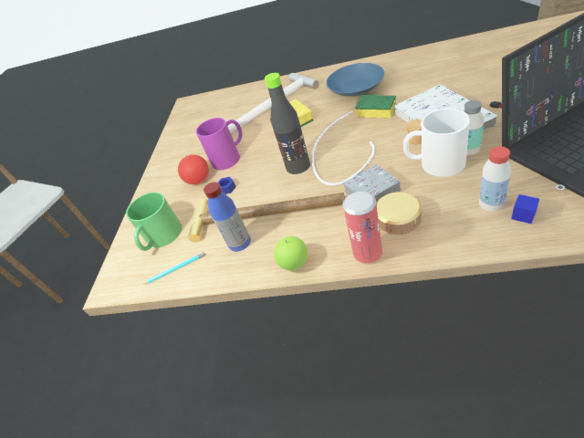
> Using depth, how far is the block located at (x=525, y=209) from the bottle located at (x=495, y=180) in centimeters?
7.0 cm
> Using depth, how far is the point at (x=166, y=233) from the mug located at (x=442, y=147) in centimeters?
58.9 cm
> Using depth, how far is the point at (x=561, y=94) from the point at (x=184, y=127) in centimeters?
96.5 cm
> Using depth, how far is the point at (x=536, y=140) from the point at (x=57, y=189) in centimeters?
211.0 cm
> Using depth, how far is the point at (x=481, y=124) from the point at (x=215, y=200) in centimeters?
54.0 cm
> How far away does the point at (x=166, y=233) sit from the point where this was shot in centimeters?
86.0 cm
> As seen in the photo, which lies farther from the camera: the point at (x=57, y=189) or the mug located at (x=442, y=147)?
the point at (x=57, y=189)
